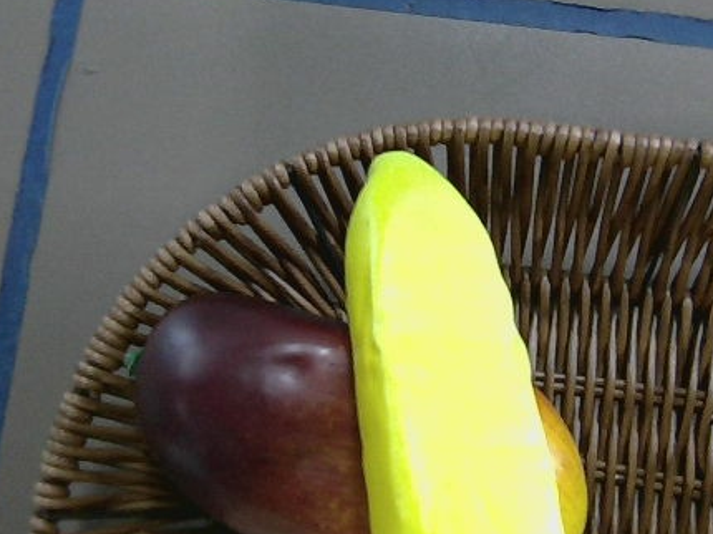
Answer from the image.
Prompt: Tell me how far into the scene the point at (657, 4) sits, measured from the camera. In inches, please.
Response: 10 in

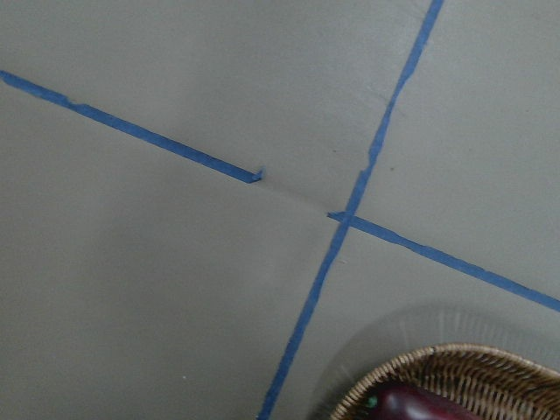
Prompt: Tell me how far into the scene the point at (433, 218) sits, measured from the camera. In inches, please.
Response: 14 in

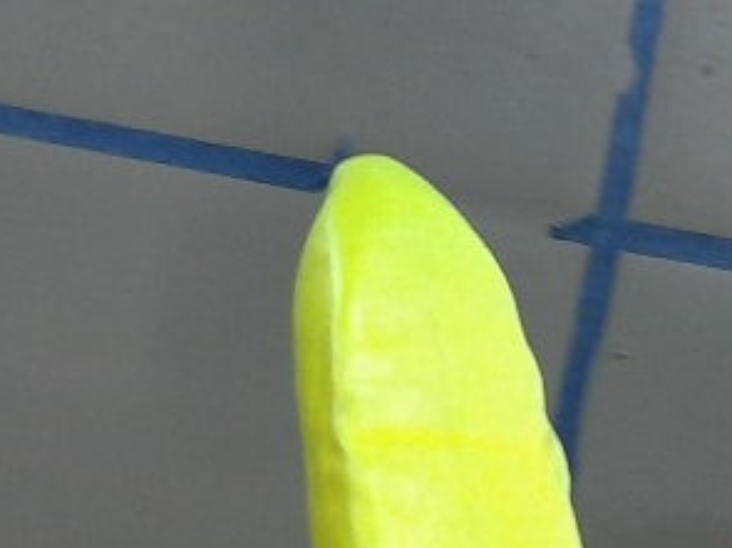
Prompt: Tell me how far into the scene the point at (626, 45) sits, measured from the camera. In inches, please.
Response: 15 in

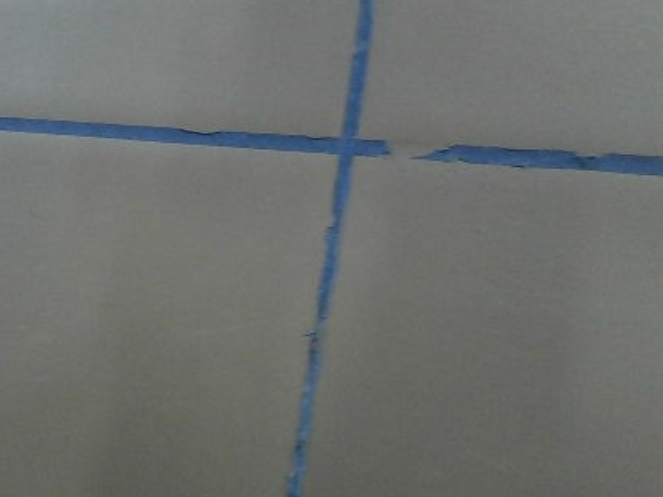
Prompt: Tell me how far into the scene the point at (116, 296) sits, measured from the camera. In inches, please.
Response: 17 in

